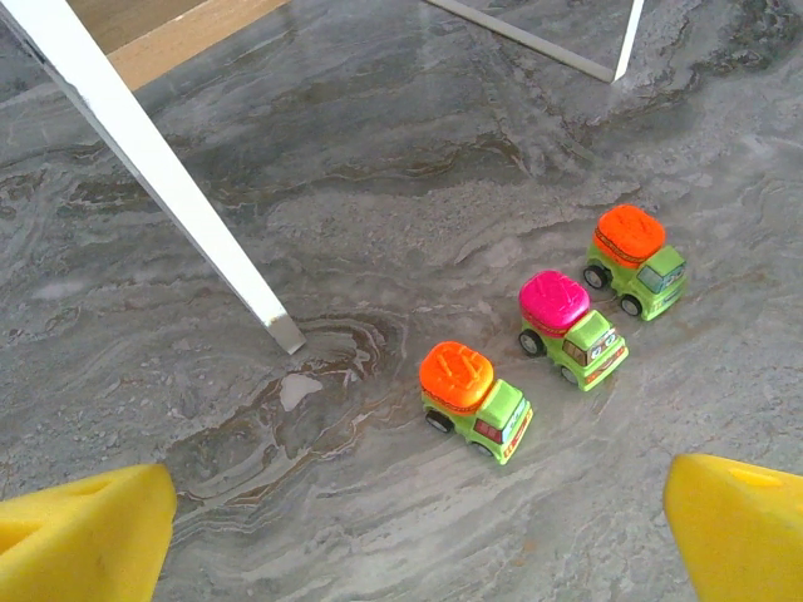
Query: Cropping in from just one edge, from which edge, bottom or top, would the orange-topped green truck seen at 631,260 survive longer than the orange-topped car seen at 469,401? Format: JSON
Result: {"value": "bottom"}
Query: If a person looks straight into the lens, is the orange-topped green truck on their right side relative to the orange-topped car seen at 469,401? Format: JSON
Result: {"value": "no"}
Query: Viewing this photo upside down, on which side of the orange-topped car seen at 469,401 does the orange-topped green truck appear: left or right? Format: JSON
Result: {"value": "left"}
Query: Does a band rising from the image's bottom edge touch the orange-topped green truck before it touches the orange-topped car seen at 469,401? Format: JSON
Result: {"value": "no"}
Query: Would the magenta-topped car seen at 565,331 be right of centre in a horizontally flipped copy of this image? Format: JSON
Result: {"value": "no"}
